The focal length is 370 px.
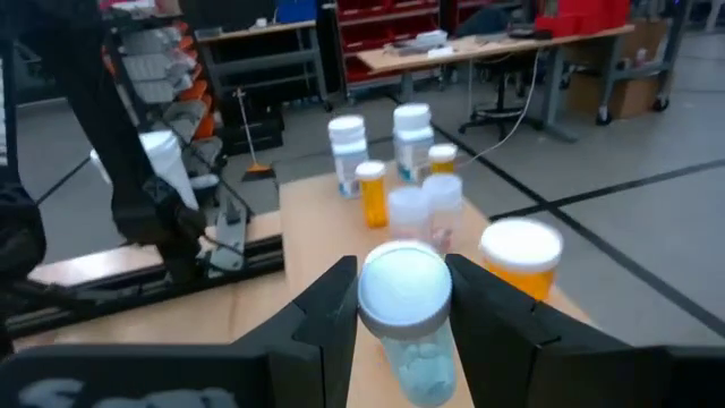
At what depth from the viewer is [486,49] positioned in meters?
2.332

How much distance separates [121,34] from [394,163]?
2.363 metres

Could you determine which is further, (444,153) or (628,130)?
(628,130)

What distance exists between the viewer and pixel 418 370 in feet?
0.362

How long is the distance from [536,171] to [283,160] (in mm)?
1995

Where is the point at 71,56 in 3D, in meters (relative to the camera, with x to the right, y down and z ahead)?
(-0.291, -0.150, 0.361)

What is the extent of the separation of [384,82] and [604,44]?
231.1cm

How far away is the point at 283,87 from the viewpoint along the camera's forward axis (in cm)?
402.1

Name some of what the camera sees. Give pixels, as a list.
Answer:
- pale clear bottle (404, 323)

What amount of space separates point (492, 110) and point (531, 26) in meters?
0.748

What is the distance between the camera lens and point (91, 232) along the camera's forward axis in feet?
7.717

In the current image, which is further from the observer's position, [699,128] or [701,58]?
[701,58]

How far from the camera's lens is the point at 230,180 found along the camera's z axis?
293.5 cm

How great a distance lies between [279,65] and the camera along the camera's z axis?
394.4 cm

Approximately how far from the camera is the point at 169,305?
1.704 feet

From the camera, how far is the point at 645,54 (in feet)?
9.199

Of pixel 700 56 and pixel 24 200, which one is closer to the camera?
pixel 24 200

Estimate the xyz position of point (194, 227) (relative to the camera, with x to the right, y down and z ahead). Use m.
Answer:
(-0.235, 0.029, 0.506)
